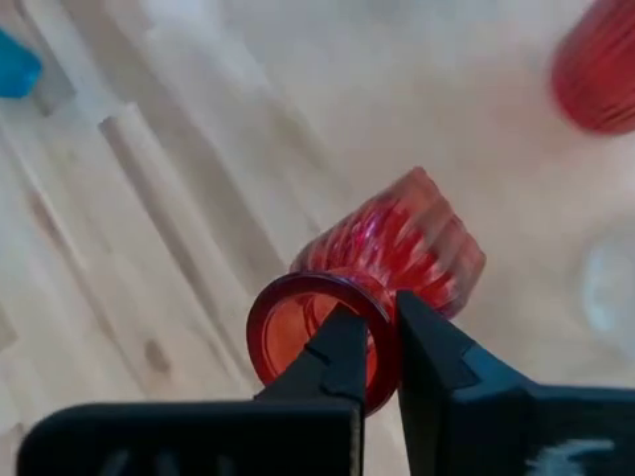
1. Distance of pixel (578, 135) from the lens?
Somewhere near 20.9 cm.
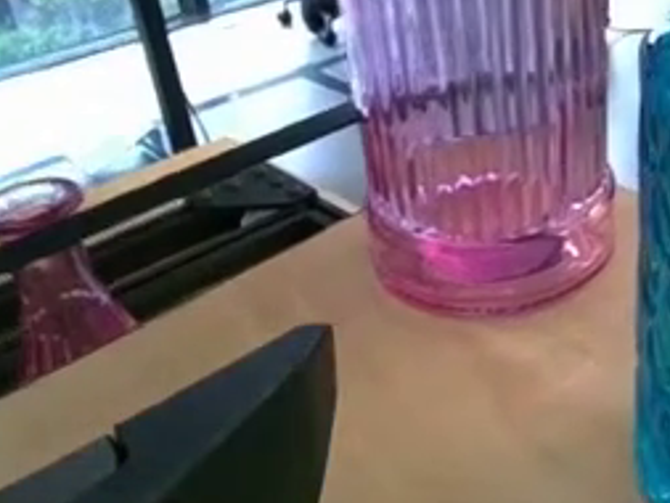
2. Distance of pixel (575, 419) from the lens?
Somewhere near 17.3 cm.
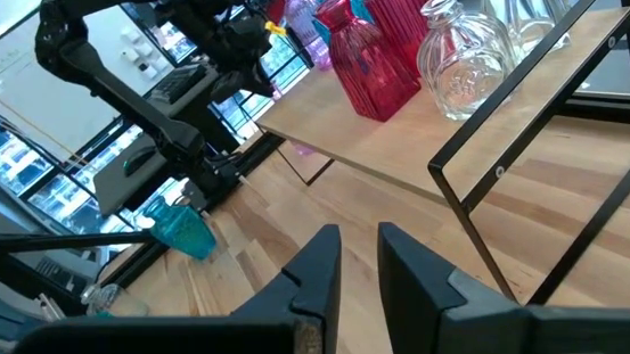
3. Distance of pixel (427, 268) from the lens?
Somewhere near 7.4 cm.
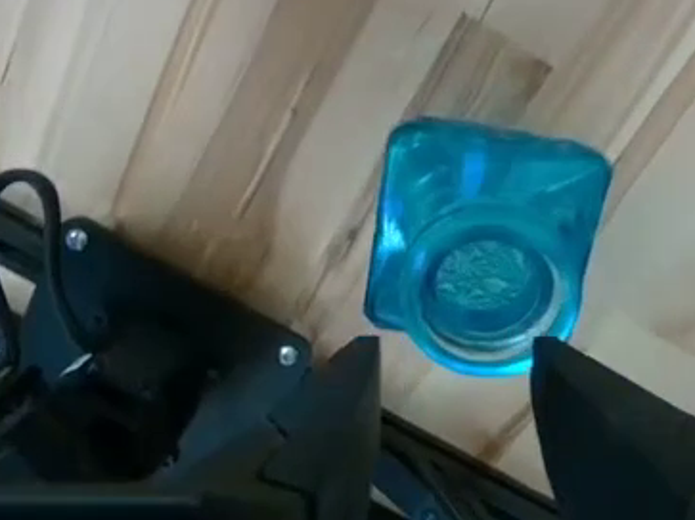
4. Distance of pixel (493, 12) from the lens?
Somewhere near 24.4 cm.
